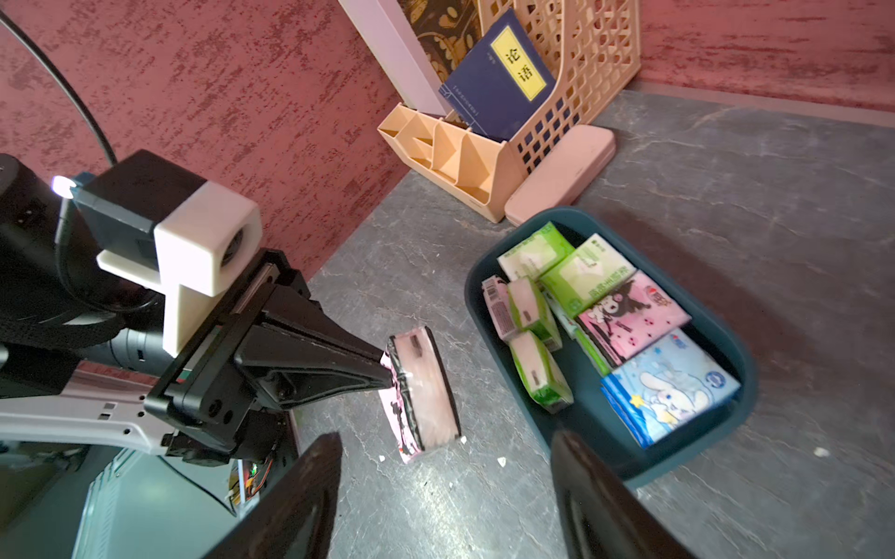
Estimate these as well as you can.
As the camera sees it, are both 'the gripper isn't right of the white cartoon animal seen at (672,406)' and 'the white cartoon animal isn't left of the gripper' true?
Answer: yes
Is the left half of the image free of the white cartoon animal?
Answer: yes
